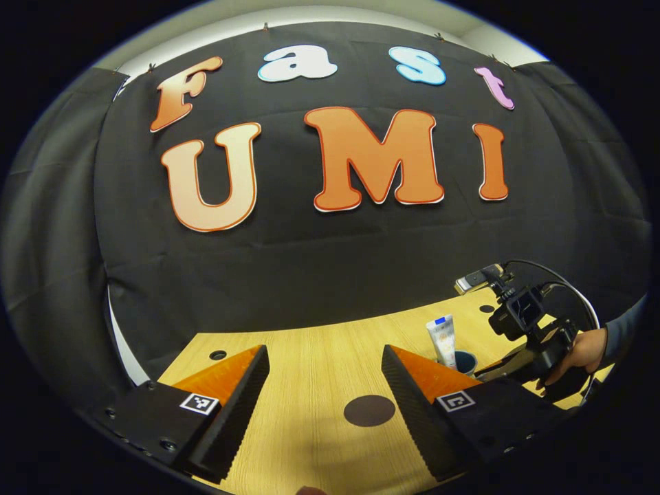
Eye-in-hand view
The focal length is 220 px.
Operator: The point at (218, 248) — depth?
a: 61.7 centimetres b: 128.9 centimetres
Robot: a
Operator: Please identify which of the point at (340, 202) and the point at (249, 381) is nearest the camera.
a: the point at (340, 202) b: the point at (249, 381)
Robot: b
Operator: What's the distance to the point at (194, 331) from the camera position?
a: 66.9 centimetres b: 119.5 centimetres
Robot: a
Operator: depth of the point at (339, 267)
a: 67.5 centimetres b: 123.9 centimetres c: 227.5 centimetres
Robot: a
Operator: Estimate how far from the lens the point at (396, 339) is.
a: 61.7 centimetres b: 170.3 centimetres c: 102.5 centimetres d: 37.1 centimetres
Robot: a
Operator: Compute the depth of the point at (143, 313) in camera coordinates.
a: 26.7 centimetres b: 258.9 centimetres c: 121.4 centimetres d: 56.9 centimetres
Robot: d
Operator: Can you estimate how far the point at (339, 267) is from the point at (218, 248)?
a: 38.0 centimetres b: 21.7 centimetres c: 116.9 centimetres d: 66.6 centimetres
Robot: a
